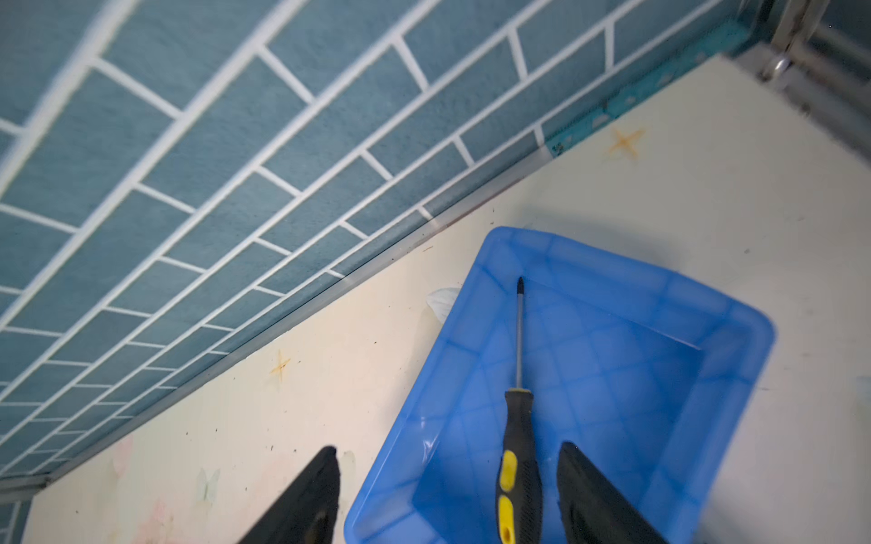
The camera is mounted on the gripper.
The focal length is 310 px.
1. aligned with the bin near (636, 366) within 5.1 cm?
No.
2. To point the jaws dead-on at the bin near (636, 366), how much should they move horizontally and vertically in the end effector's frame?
Shift 12.0 cm to the right and 4.0 cm down.
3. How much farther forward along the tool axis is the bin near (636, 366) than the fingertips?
Looks like 8.2 cm.
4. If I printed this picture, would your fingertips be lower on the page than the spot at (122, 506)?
No.
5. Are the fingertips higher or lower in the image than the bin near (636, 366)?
The fingertips are lower in the image.
